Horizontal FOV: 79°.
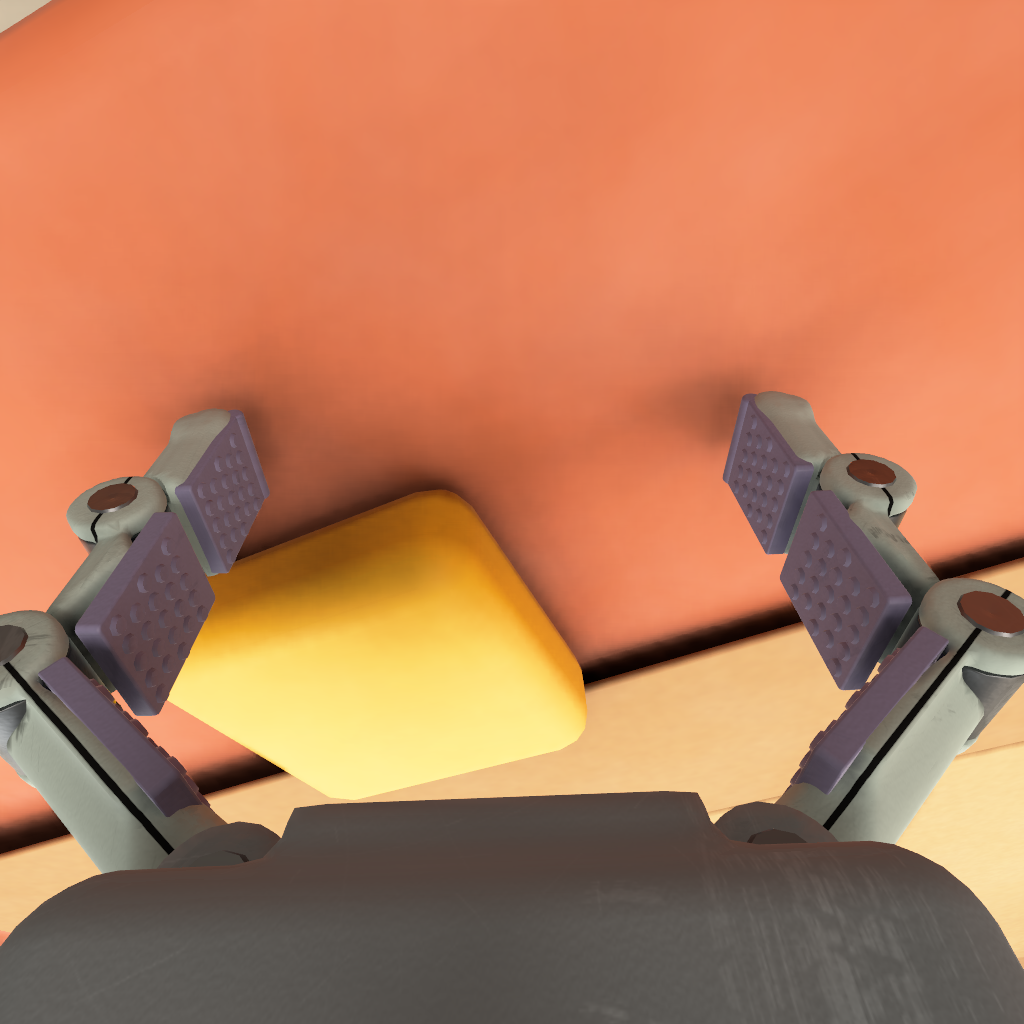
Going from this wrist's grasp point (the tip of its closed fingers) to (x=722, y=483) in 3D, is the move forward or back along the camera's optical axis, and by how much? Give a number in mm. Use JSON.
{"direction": "forward", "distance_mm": 25}

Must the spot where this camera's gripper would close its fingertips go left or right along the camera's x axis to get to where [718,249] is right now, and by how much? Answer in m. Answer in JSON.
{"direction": "right", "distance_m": 0.044}

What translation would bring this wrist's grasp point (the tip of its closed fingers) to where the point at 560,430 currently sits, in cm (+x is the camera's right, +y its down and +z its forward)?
(1.6, -0.4, 1.1)

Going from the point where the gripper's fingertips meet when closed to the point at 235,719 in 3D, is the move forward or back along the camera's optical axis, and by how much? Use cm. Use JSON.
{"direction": "forward", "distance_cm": 3.0}

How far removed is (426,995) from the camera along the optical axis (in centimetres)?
4.1

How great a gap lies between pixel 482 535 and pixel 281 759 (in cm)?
9.9

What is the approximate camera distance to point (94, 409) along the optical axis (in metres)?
0.14

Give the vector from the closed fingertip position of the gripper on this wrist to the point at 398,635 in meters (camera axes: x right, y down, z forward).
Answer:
(-0.023, 0.045, 0.007)

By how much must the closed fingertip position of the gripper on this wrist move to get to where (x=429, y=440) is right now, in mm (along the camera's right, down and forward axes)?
(-16, -2, 11)

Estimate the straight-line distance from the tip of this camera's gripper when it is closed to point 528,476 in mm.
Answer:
23

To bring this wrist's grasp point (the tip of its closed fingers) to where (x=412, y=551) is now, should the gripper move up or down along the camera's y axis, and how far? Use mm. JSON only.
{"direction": "down", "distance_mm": 25}

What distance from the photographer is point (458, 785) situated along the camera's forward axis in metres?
0.25

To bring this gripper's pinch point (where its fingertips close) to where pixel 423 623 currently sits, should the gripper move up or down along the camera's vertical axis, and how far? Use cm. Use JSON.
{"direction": "down", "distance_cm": 4.2}

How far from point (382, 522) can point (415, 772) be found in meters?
0.09

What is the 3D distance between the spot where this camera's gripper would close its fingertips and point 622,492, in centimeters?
4.3

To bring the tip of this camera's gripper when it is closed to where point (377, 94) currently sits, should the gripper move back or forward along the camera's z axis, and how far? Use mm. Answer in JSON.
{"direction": "back", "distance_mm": 37}

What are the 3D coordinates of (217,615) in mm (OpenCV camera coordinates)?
(-73, 26, 153)

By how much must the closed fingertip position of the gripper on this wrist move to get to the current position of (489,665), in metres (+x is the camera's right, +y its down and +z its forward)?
(-0.002, 0.055, 0.018)

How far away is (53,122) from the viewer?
10.3 cm

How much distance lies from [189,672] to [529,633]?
0.283ft
